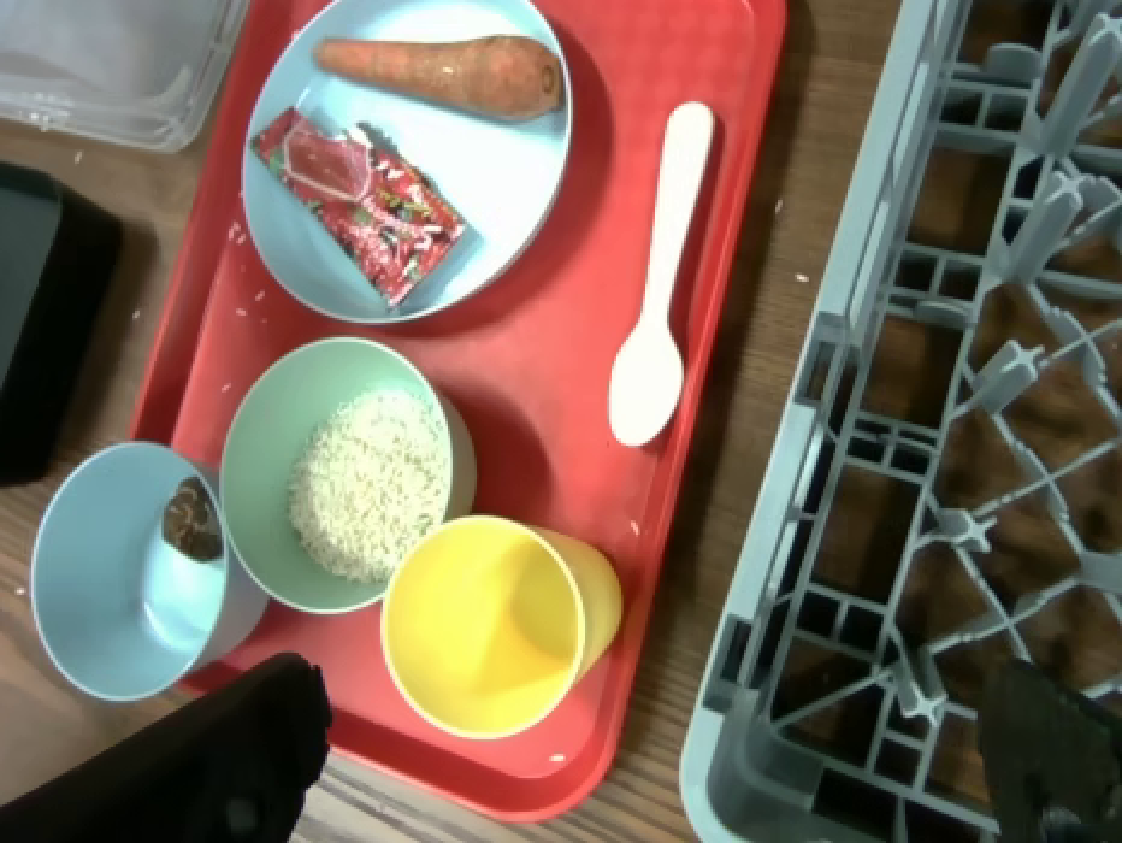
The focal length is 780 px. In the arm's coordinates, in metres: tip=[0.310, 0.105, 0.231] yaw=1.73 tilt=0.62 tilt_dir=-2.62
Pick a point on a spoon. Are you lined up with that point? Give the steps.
Spoon: pixel (646, 369)
Spot straight below the gripper: (765, 594)
Error right in the picture ≈ -0.059 m
Error up in the picture ≈ 0.086 m
Picture right, in the arm's axes = (cos(yaw), sin(yaw)) = (cos(1.73), sin(1.73)) = (-0.159, 0.987)
Picture up, in the arm's axes = (-sin(yaw), cos(yaw)) = (-0.987, -0.159)
Move = error right · picture right + error up · picture up = -0.059 · (-0.159, 0.987) + 0.086 · (-0.987, -0.159) = (-0.076, -0.072) m
Goal = tip + move = (0.310, 0.105) + (-0.076, -0.072) = (0.234, 0.033) m
Length of the move = √((-0.076)² + (-0.072)²) = 0.105 m
Lined up (within 0.02 m)? 0.105 ≥ 0.02, so no
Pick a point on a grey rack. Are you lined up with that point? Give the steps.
Grey rack: pixel (781, 783)
Spot straight below the gripper: (765, 594)
Error right in the picture ≈ 0.000 m
Error up in the picture ≈ -0.070 m
Picture right, in the arm's axes = (cos(yaw), sin(yaw)) = (cos(1.73), sin(1.73)) = (-0.159, 0.987)
Picture up, in the arm's axes = (-sin(yaw), cos(yaw)) = (-0.987, -0.159)
Move = error right · picture right + error up · picture up = 0.000 · (-0.159, 0.987) + (-0.070) · (-0.987, -0.159) = (0.069, 0.011) m
Goal = tip + move = (0.310, 0.105) + (0.069, 0.011) = (0.379, 0.116) m
Length of the move = √(0.069² + 0.011²) = 0.070 m
Lined up (within 0.02 m)? 0.070 ≥ 0.02, so no
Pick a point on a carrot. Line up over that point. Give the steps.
Carrot: pixel (492, 75)
Spot straight below the gripper: (765, 594)
Error right in the picture ≈ -0.127 m
Error up in the picture ≈ 0.222 m
Picture right, in the arm's axes = (cos(yaw), sin(yaw)) = (cos(1.73), sin(1.73)) = (-0.159, 0.987)
Picture up, in the arm's axes = (-sin(yaw), cos(yaw)) = (-0.987, -0.159)
Move = error right · picture right + error up · picture up = -0.127 · (-0.159, 0.987) + 0.222 · (-0.987, -0.159) = (-0.199, -0.161) m
Goal = tip + move = (0.310, 0.105) + (-0.199, -0.161) = (0.111, -0.056) m
Length of the move = √((-0.199)² + (-0.161)²) = 0.256 m
Lined up before moving (within 0.02 m)? 0.256 ≥ 0.02, so no
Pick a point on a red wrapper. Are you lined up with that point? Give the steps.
Red wrapper: pixel (357, 184)
Spot straight below the gripper: (765, 594)
Error right in the picture ≈ -0.215 m
Error up in the picture ≈ 0.192 m
Picture right, in the arm's axes = (cos(yaw), sin(yaw)) = (cos(1.73), sin(1.73)) = (-0.159, 0.987)
Picture up, in the arm's axes = (-sin(yaw), cos(yaw)) = (-0.987, -0.159)
Move = error right · picture right + error up · picture up = -0.215 · (-0.159, 0.987) + 0.192 · (-0.987, -0.159) = (-0.155, -0.243) m
Goal = tip + move = (0.310, 0.105) + (-0.155, -0.243) = (0.155, -0.138) m
Length of the move = √((-0.155)² + (-0.243)²) = 0.288 m
Lined up (within 0.02 m)? 0.288 ≥ 0.02, so no
